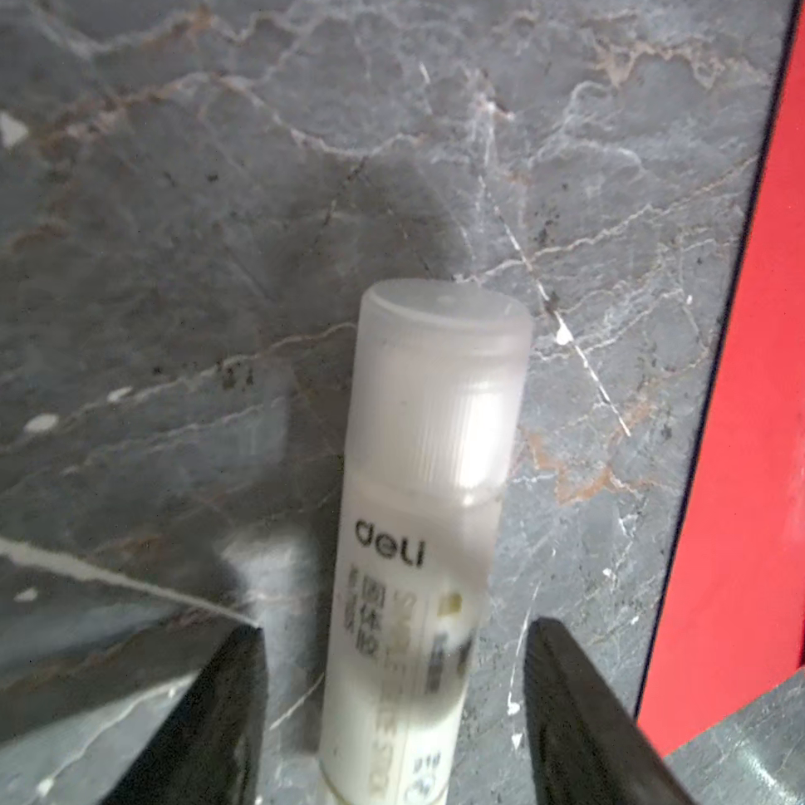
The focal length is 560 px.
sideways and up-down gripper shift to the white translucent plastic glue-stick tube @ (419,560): 0.4 centimeters right; 2.5 centimeters up
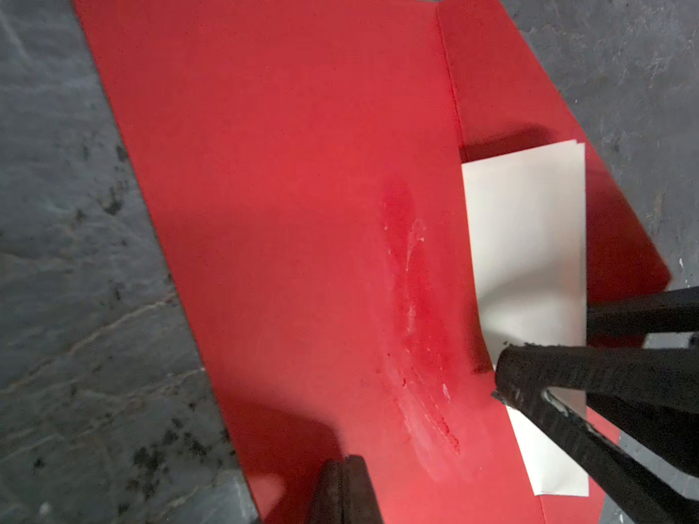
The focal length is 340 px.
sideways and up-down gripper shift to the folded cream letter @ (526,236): 6.6 centimeters right; 4.9 centimeters up
